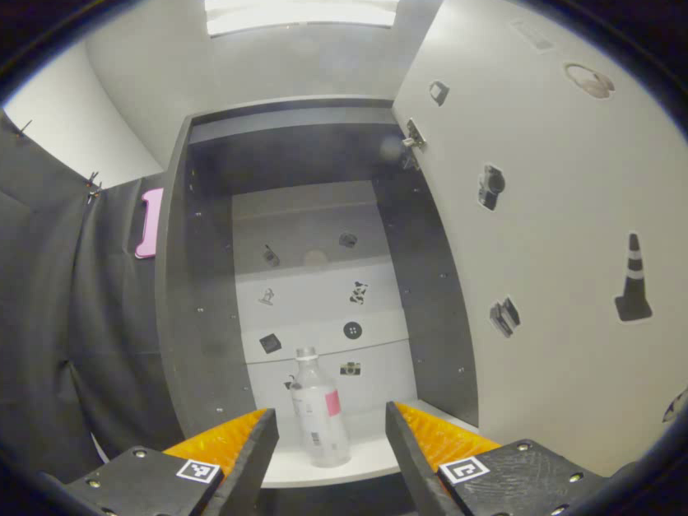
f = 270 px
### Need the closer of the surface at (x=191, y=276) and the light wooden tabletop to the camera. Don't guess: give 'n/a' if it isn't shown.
n/a

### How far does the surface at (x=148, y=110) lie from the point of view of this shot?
147.7 centimeters

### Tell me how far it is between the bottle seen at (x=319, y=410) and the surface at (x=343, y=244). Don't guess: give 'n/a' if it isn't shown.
43.6 centimeters

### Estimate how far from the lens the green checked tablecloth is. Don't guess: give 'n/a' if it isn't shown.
n/a

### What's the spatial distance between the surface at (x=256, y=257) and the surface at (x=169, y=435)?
76.1 centimeters

